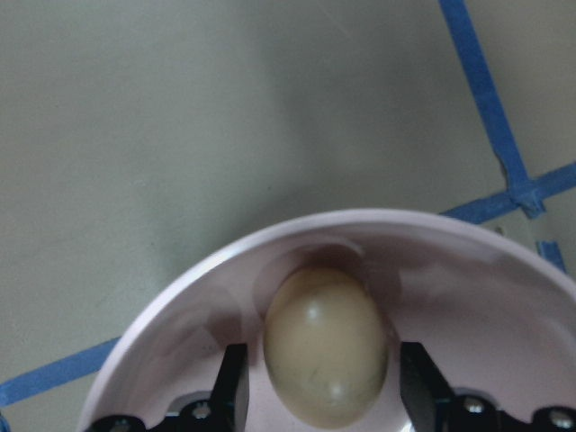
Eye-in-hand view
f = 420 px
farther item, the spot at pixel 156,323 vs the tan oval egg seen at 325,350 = the spot at pixel 156,323
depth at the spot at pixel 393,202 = 17.1 centimetres
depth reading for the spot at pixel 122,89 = 16.8 centimetres
